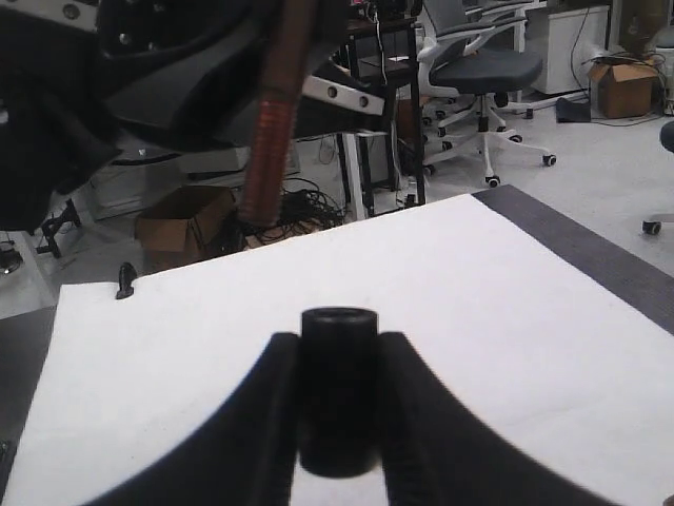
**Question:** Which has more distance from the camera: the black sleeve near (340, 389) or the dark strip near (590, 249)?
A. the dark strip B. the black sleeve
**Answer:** A. the dark strip

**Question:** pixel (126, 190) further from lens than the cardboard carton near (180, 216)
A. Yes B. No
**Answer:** A. Yes

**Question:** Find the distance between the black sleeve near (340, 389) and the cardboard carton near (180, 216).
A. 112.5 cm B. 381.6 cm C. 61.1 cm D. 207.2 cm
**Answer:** D. 207.2 cm

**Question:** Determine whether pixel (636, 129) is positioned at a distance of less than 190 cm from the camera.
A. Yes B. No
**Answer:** B. No

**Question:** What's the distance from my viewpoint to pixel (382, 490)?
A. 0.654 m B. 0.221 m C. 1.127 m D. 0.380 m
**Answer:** D. 0.380 m

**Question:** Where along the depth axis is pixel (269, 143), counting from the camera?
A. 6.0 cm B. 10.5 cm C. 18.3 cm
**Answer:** B. 10.5 cm

